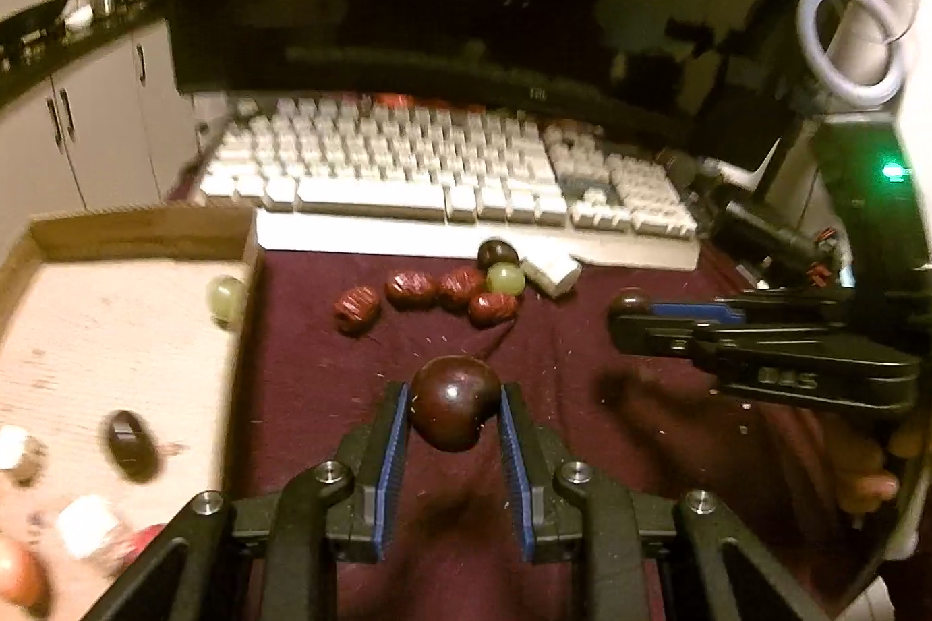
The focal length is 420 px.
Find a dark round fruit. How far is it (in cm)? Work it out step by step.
Position in the image: (456, 394)
Opposite edges: (424, 440), (478, 360)
Apparent size = √((478 - 424)² + (440 - 360)²) = 97 px
True size ≈ 2.7 cm
Distance = focal length · true size / apparent size = 420 · 2.7 / 97 = 11.7 cm
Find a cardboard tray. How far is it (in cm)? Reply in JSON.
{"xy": [122, 278], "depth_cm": 20.9}
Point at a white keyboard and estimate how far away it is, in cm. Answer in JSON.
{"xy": [437, 181], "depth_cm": 30.4}
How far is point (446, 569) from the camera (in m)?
0.143
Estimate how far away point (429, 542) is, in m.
0.150
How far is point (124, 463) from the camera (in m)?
0.123
